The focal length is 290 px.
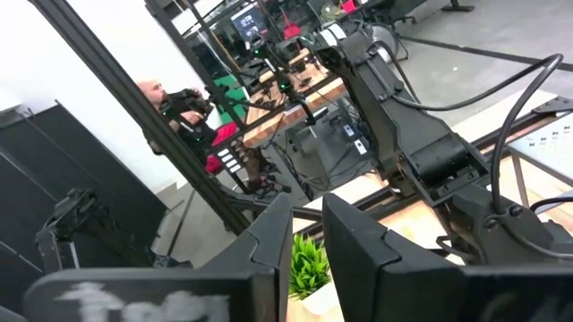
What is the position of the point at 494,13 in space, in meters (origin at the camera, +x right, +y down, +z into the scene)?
(2.306, -1.592, 3.163)

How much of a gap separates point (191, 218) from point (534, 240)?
3310 millimetres

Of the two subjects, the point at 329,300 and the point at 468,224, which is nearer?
the point at 468,224

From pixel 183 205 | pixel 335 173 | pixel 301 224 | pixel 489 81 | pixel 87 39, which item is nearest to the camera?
pixel 87 39

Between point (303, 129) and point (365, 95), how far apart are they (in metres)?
2.70

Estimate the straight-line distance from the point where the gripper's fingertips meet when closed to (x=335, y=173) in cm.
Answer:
191.8

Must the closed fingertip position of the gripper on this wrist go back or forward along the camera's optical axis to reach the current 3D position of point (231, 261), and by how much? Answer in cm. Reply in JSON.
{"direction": "back", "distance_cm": 4.9}

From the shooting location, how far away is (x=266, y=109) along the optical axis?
181.6 cm

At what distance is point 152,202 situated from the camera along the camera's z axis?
360.6 cm

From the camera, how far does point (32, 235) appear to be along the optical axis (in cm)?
218.9

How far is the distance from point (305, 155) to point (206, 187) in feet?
7.53

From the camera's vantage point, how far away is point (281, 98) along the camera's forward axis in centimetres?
180.7

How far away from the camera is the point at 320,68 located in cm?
195.8

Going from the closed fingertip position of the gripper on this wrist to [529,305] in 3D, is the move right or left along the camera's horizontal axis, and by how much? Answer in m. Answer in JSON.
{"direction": "right", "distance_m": 0.019}

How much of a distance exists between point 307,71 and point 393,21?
8.850ft

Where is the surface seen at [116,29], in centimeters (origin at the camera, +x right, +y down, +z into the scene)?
(-187.4, -144.2, 320.5)

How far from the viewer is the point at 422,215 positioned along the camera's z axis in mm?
606

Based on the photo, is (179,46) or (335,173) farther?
(335,173)

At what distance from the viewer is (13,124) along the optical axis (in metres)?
2.52

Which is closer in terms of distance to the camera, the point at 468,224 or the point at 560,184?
the point at 468,224

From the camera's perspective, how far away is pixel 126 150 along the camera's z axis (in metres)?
3.56

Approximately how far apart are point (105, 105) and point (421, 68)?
3575mm

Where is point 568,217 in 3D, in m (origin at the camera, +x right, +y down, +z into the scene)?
(0.445, 0.093, 0.452)

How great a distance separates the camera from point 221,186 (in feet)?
2.01

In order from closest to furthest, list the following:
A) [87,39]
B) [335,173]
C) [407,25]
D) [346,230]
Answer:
[346,230] < [87,39] < [335,173] < [407,25]

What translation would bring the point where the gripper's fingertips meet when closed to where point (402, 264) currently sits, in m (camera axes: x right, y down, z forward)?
(0.013, 0.003, -0.050)

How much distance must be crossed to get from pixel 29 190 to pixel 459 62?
12.999 feet
